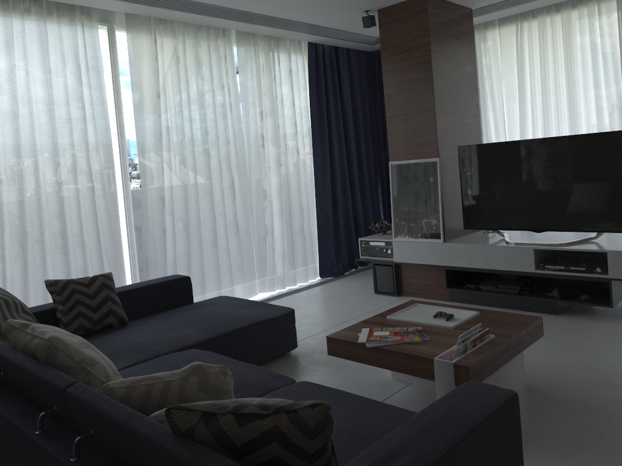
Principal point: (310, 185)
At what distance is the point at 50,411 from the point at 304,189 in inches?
161

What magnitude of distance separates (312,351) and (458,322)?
3.80ft

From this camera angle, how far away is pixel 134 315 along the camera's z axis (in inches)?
142

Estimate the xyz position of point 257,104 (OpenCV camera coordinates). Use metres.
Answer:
(-0.52, -0.78, 5.21)

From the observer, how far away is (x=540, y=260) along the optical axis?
399 centimetres

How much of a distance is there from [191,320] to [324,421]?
231 centimetres

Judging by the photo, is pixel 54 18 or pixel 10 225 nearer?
pixel 10 225

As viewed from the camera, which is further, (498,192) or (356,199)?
(356,199)

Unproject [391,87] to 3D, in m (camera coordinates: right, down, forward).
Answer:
(0.70, -0.85, 4.70)

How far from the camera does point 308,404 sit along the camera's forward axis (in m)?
1.21

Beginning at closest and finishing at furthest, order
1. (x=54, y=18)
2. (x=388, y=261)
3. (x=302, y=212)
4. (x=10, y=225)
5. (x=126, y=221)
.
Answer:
(x=10, y=225) → (x=54, y=18) → (x=126, y=221) → (x=388, y=261) → (x=302, y=212)

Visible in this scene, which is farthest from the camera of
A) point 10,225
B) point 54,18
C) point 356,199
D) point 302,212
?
point 356,199

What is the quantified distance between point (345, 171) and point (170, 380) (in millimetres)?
4601

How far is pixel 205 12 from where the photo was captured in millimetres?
4371

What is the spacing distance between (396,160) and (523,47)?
191 cm

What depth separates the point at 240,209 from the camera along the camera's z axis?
5068 millimetres

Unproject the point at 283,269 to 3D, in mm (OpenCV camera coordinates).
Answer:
(-272, 850, 5392)

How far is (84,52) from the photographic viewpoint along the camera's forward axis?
406 cm

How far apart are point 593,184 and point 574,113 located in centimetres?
154

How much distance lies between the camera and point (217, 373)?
1609 millimetres

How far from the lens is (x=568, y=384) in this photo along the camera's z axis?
2.73m

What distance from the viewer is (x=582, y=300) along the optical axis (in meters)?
3.74

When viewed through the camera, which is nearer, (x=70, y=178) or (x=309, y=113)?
(x=70, y=178)
